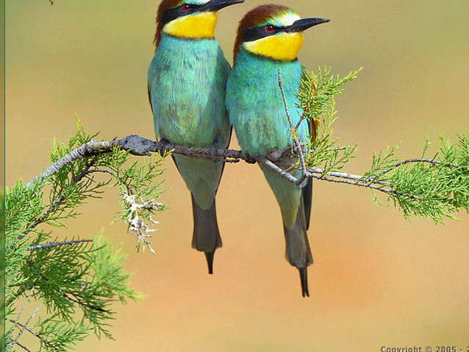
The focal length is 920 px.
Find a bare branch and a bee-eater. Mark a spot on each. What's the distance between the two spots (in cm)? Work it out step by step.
Bare branch: at (236, 156), depth ≈ 70.2 cm
Bee-eater: at (267, 112), depth ≈ 72.5 cm
Gap in the image plane ≈ 4.2 cm
Depth gap = 72.5 - 70.2 = 2.3 cm
Distance = √(gap in the image plane² + depth gap²) = √(4.2² + 2.3²) = 4.8 cm
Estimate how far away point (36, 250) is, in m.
0.616
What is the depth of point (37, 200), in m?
0.598
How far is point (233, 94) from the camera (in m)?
0.740
